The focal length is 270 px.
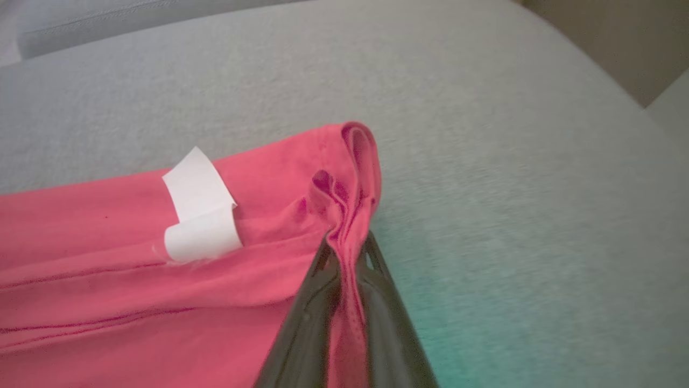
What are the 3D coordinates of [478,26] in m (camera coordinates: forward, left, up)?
(0.227, -0.118, 0.166)

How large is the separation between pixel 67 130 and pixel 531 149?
0.30 metres

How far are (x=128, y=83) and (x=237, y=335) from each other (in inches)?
8.24

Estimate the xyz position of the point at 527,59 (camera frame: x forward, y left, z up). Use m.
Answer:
(0.203, -0.144, 0.123)

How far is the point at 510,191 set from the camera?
0.14 m

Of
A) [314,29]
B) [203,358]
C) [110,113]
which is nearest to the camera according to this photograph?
[203,358]

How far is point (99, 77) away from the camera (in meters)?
0.20

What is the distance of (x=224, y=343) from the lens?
10.4 cm

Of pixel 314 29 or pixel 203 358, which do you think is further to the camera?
pixel 314 29

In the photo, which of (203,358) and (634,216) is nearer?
(203,358)

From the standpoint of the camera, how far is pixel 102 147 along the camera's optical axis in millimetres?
161

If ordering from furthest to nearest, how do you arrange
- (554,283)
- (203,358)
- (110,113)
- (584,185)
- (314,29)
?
(314,29)
(110,113)
(584,185)
(554,283)
(203,358)

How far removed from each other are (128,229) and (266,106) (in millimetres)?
107

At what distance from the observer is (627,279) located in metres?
0.12

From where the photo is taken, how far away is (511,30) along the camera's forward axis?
226 millimetres

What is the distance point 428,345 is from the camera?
113mm

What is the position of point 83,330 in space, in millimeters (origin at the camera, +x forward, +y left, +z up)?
(106, 110, -48)

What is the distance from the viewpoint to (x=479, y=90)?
0.600 ft

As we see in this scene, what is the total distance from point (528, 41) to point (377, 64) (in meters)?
0.14

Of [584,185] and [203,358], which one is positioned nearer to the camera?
[203,358]

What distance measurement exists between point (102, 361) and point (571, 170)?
251mm

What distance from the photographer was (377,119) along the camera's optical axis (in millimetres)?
169

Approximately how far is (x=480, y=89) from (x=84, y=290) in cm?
25.4
